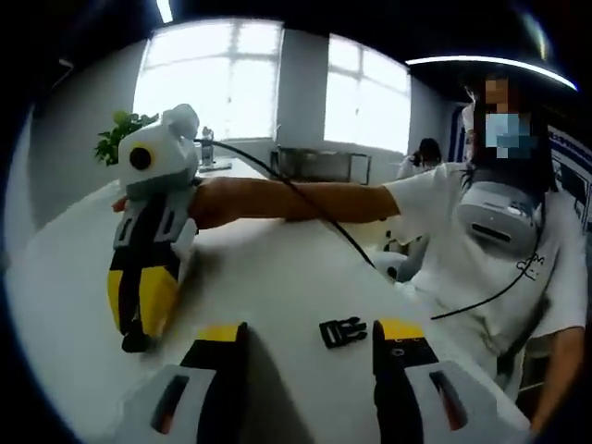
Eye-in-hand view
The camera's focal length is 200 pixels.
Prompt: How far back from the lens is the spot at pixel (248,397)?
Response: 78 millimeters.

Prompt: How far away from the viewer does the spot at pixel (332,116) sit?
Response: 2184 millimeters.

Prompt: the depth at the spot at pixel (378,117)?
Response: 2397 millimeters.

